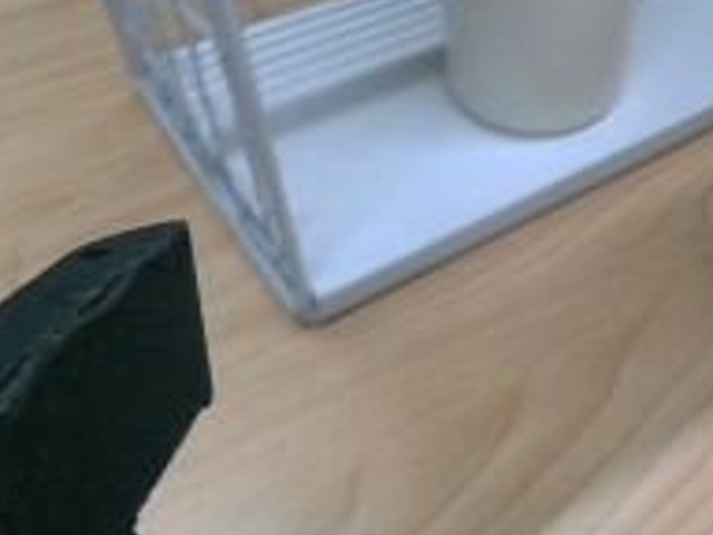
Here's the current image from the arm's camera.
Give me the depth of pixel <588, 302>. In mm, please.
approx. 245 millimetres
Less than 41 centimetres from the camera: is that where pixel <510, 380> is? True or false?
true
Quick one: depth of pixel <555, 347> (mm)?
approx. 235 millimetres
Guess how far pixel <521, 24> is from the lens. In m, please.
approx. 0.243 metres
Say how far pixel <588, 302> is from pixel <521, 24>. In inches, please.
approx. 3.5 inches
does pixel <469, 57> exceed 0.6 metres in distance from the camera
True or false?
false
